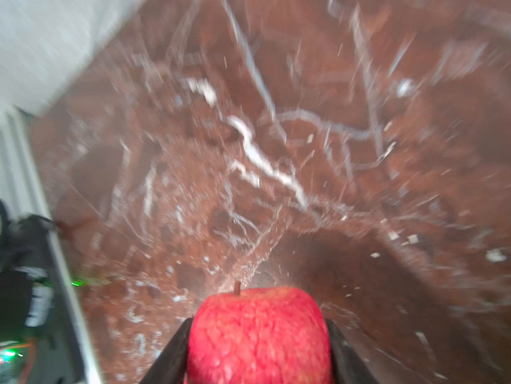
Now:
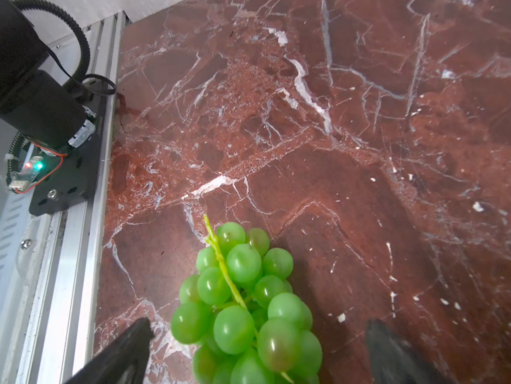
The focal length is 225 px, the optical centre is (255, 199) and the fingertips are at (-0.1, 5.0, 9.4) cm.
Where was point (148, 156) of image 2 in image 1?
[123, 300]
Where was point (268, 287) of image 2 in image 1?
out of view
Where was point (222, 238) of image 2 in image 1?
out of view
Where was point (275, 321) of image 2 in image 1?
out of view
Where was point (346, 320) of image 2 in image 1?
out of view
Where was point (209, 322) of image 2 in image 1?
out of view
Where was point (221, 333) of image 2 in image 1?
out of view
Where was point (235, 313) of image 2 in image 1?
out of view
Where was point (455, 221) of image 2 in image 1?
[478, 282]
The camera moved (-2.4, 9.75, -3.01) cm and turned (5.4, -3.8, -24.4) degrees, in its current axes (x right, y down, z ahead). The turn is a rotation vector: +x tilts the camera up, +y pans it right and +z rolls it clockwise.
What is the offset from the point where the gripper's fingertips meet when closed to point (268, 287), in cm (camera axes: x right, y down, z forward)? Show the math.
Match in image 1: out of view, so can't triangulate
Depth ≈ 12.2 cm
Right of the camera ≈ 0.7 cm
Down from the camera ≈ 4.4 cm
Offset = (right, down, depth) - fingertips = (0.7, 4.4, 12.2) - (-0.1, 5.0, 9.4) = (0.8, -0.6, 2.8) cm
Is that point where the fingertips would close? no
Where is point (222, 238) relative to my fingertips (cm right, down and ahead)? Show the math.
Match in image 1: out of view, so can't triangulate
Depth ≈ 13.4 cm
Right of the camera = (x - centre x) · depth / focal length = (222 - 255) · 13.4 / 225 = -2.0 cm
Down from the camera = (y - centre y) · depth / focal length = (238 - 199) · 13.4 / 225 = 2.3 cm
Offset = (right, down, depth) - fingertips = (-2.0, 2.3, 13.4) - (-0.1, 5.0, 9.4) = (-1.9, -2.7, 4.0) cm
Is that point where the fingertips would close? no
